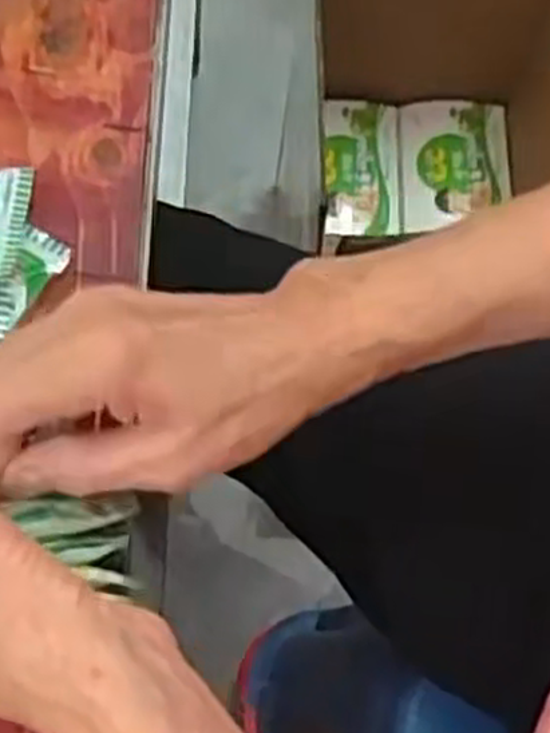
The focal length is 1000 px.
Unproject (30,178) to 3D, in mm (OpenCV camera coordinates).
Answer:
(-113, -86, 460)

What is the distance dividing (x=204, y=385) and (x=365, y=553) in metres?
0.172

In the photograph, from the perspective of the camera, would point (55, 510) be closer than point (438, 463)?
Yes

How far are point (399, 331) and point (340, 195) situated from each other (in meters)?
0.652

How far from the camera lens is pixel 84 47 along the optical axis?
1.621 feet

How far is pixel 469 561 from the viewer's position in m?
0.450

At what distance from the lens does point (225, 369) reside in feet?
1.080

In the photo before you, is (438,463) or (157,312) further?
(438,463)

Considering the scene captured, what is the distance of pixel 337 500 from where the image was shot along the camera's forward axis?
1.509ft

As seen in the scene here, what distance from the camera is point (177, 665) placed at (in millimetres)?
310

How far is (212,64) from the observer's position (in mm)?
1285

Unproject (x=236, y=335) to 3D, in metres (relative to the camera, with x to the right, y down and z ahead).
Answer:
(-0.013, -0.010, 0.339)

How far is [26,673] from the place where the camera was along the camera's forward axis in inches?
11.47

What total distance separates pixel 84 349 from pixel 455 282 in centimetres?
12.7

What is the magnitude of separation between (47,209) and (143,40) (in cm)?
10.7

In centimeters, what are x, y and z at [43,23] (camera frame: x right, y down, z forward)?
(-11.4, -16.8, 49.9)

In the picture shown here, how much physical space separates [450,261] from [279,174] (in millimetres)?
867

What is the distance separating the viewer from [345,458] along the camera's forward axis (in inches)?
17.86

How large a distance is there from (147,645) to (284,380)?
0.319ft

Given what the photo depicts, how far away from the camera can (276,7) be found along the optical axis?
4.350 feet
